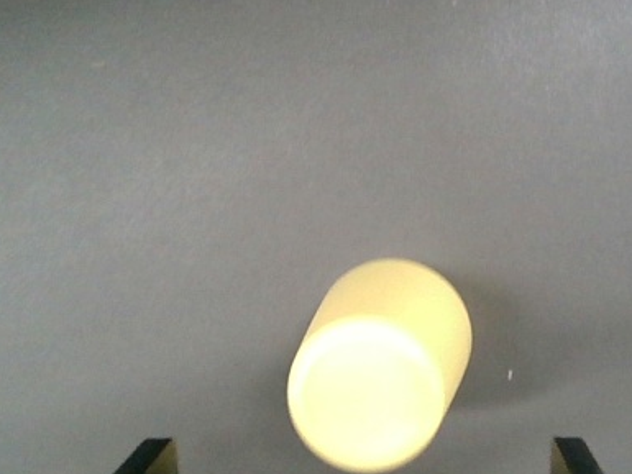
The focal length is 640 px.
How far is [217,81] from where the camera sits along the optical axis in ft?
1.02

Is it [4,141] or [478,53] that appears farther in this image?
[4,141]

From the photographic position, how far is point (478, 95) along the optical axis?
0.944 ft

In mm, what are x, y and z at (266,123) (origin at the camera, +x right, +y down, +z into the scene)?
(-23, -54, 309)

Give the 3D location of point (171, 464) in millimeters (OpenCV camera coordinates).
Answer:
(-34, 54, 156)

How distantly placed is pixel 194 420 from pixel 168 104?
158 millimetres

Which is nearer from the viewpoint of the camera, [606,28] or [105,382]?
[606,28]

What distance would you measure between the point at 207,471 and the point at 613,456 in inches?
7.96

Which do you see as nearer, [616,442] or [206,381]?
[616,442]

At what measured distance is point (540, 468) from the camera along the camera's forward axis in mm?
298

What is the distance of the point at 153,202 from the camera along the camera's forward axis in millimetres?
323

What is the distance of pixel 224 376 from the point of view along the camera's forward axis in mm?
325

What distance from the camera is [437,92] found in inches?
11.47

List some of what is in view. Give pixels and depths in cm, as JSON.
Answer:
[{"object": "yellow cup", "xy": [376, 366], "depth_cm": 22.3}]

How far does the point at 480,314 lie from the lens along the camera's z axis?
297mm

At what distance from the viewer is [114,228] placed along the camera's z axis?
1.077 ft

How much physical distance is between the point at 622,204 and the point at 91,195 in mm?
257

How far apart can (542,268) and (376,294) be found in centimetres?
8.8
